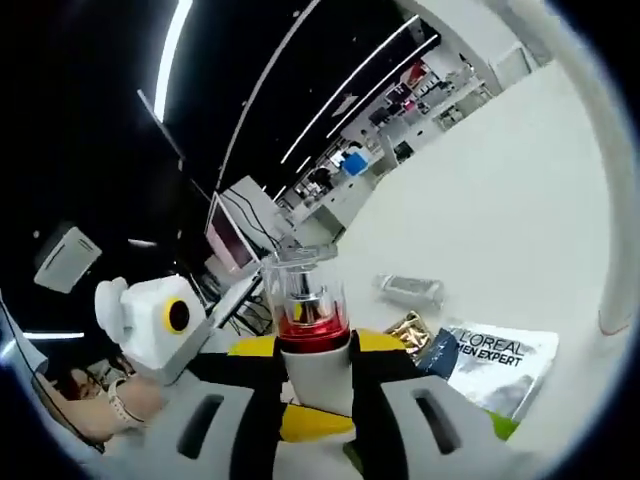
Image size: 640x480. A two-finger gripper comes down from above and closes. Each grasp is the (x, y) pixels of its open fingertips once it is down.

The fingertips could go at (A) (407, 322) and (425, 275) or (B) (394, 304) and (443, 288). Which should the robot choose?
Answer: A

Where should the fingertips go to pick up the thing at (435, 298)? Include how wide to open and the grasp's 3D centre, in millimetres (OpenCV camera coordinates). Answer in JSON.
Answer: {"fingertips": [[406, 324], [410, 272]], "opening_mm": 87, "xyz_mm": [110, 67, 230]}

